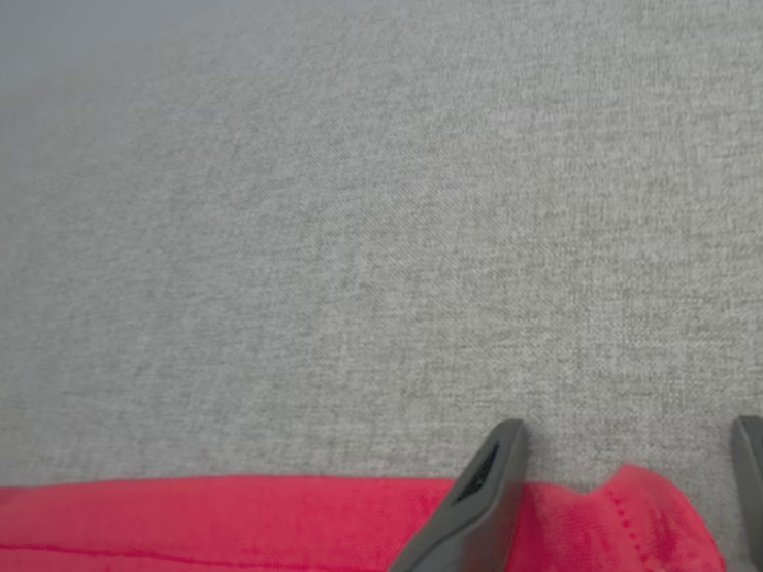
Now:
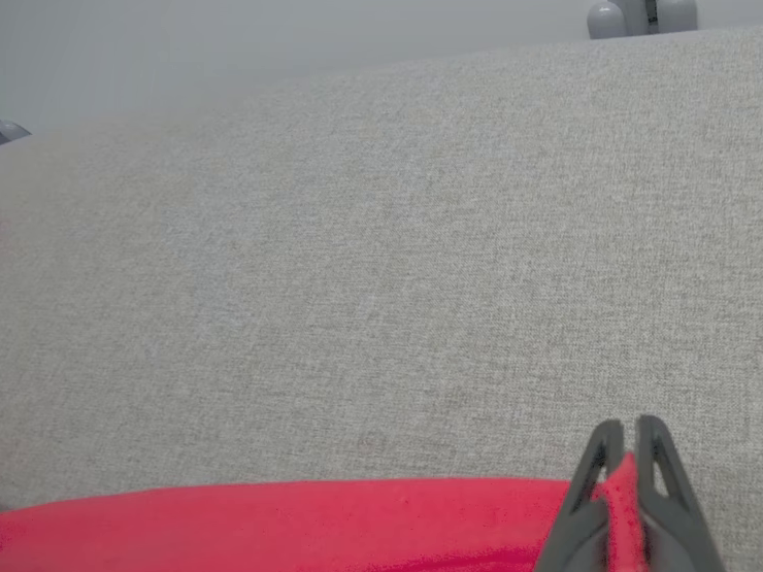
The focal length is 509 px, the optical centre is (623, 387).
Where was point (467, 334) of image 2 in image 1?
[272, 389]
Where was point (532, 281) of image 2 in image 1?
[374, 287]
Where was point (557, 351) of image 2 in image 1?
[413, 409]
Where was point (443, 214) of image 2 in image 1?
[250, 193]
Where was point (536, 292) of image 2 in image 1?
[380, 304]
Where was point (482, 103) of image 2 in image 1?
[320, 27]
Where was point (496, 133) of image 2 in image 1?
[334, 63]
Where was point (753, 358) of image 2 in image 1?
[755, 393]
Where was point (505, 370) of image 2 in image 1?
[329, 450]
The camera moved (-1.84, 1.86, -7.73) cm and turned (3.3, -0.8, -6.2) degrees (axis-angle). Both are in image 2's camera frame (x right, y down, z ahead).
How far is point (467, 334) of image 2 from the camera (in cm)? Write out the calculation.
Same point in image 1: (272, 389)
Lens distortion: small
Without the rotation = (272, 389) rotated by (-3.3, 0.8, 6.2) degrees = (283, 381)
Shift in x = 283 - 467 = -184 px
Pixels from centre = 283 - 623 = -340 px
Depth = (focal length · move right - pixels from centre · move ahead) / shift = (509 · (-1.84) - (-340) · (-7.73)) / (-184) = (-936.56 - 2628.2) / (-184) = -3564.76 / (-184) = 19.4 cm
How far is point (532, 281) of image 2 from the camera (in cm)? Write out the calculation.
Same point in image 1: (374, 287)
Lens distortion: small
Without the rotation = (374, 287) rotated by (-3.3, 0.8, 6.2) degrees = (396, 292)
Shift in x = 396 - 532 = -136 px
Pixels from centre = 396 - 623 = -227 px
Depth = (focal length · move right - pixels from centre · move ahead) / shift = (509 · (-1.84) - (-227) · (-7.73)) / (-136) = (-936.56 - 1754.71) / (-136) = -2691.27 / (-136) = 19.8 cm
